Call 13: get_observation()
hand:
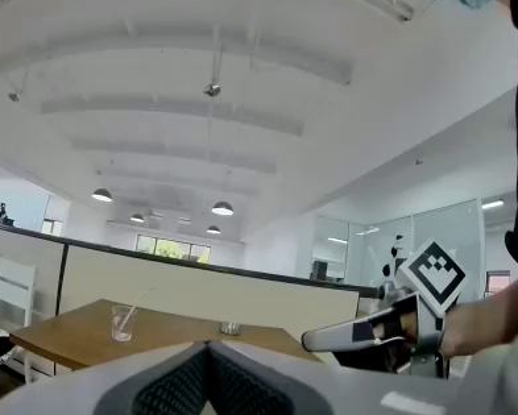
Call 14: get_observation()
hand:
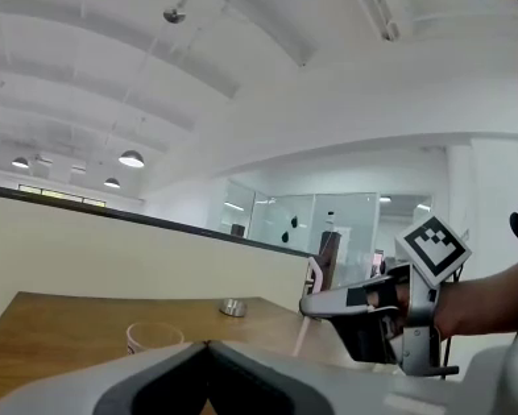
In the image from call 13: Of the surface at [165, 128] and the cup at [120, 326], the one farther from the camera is the surface at [165, 128].
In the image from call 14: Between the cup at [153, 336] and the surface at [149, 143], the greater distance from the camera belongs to the surface at [149, 143].
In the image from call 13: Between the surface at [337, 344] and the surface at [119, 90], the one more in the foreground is the surface at [337, 344].
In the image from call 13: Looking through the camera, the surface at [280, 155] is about 456 cm away.
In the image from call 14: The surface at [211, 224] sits 399 cm from the camera.
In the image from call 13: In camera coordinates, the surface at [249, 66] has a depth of 272 cm.
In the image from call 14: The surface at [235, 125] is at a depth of 359 cm.
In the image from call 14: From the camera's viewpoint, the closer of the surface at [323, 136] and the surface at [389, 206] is the surface at [323, 136].
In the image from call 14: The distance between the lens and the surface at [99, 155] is 447 cm.
